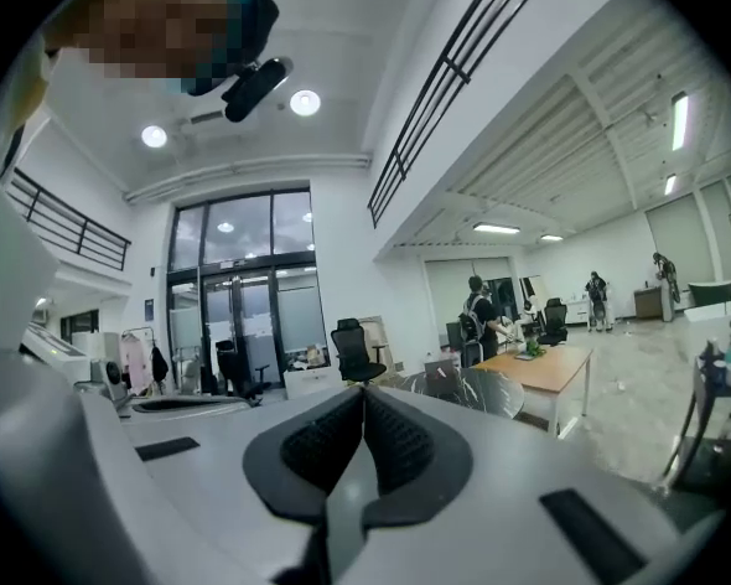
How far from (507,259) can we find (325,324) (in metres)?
6.015

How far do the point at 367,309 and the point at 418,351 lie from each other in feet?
5.000

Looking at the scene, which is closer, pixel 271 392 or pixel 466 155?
pixel 466 155

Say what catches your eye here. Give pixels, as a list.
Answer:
- wooden desk (547, 371)

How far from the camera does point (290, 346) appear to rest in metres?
3.595

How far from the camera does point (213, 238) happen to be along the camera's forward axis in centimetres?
351.6

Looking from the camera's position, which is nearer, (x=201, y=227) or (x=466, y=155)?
(x=466, y=155)

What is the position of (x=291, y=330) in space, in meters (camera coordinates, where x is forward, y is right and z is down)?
(3.650, -1.509, 0.779)

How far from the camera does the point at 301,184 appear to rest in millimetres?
4033

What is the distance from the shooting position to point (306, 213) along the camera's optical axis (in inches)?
161.30

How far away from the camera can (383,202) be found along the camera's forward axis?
3.484m

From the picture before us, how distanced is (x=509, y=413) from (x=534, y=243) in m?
6.972

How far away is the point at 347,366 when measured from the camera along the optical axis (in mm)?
2669

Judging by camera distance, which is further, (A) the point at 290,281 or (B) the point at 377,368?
(A) the point at 290,281

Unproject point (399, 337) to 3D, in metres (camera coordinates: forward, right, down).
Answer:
(3.957, 0.738, 0.980)

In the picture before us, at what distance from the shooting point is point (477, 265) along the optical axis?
5.001 meters

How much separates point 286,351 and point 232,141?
4.873 m

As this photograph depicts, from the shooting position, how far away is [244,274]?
11.816ft
